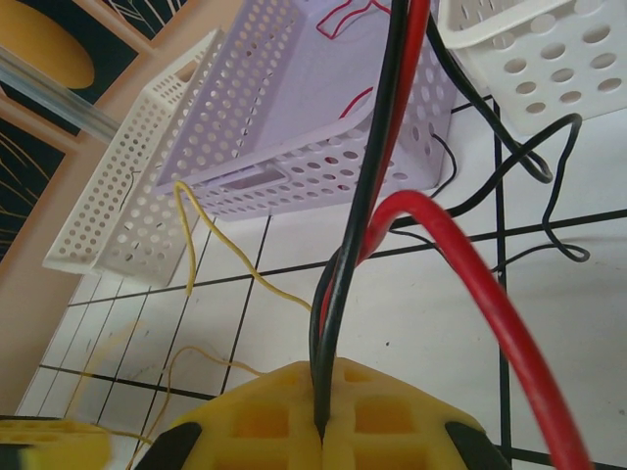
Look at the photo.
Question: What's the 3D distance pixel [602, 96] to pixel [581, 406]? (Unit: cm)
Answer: 13.7 centimetres

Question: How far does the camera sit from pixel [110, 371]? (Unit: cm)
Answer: 43.3 centimetres

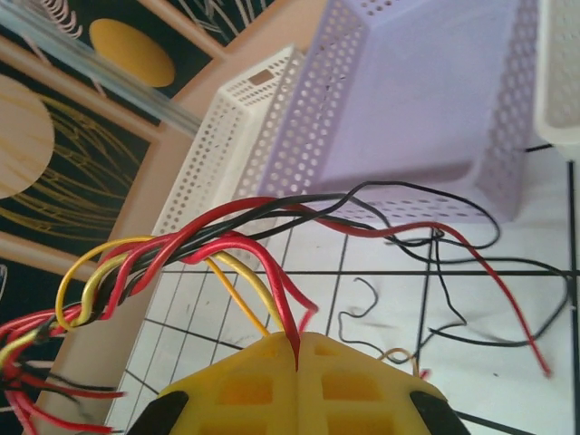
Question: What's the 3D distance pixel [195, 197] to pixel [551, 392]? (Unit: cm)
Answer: 59.4 centimetres

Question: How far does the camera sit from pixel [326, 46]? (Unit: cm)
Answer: 46.8 centimetres

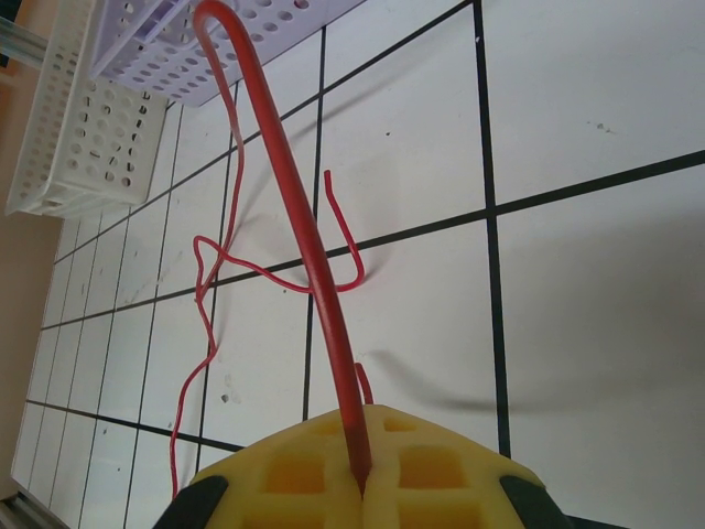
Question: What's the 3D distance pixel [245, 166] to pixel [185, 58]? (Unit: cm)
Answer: 8.7 centimetres

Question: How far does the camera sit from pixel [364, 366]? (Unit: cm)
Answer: 18.9 centimetres

